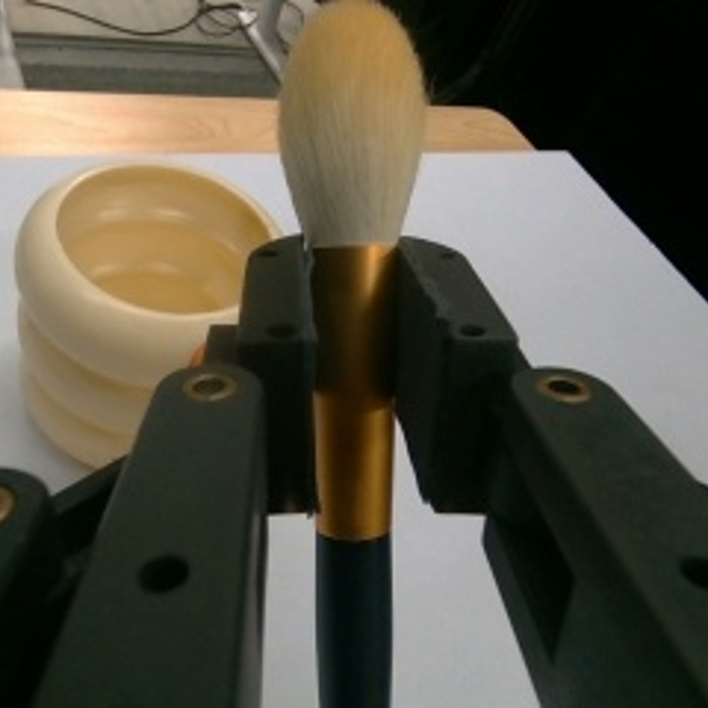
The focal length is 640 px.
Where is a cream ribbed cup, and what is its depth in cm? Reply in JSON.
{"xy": [140, 237], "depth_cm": 27.9}
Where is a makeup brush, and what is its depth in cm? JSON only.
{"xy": [352, 87], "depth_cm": 10.0}
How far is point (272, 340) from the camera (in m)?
0.08
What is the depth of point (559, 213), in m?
0.53
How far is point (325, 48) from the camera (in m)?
0.10
